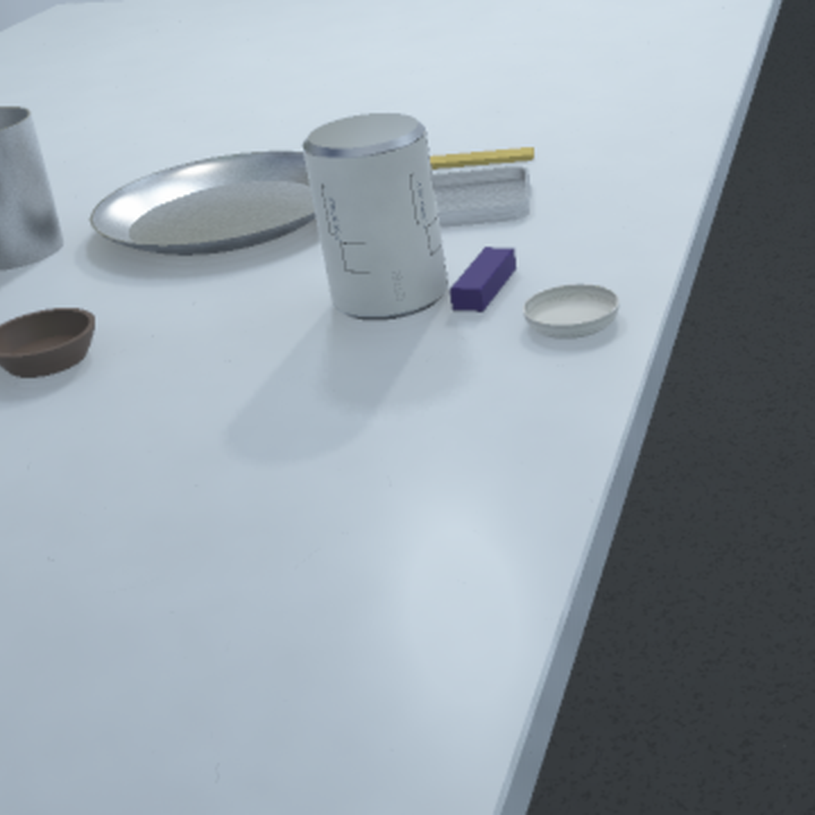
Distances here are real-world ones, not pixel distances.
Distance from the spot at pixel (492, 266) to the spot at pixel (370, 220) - 9.0 cm
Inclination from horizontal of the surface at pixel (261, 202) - 0 degrees
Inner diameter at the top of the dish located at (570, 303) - 5.5 cm
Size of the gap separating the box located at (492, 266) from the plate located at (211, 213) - 15.1 cm
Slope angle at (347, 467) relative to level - 0 degrees
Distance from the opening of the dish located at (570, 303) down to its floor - 0.9 cm
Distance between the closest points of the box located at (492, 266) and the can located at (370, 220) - 1.1 cm
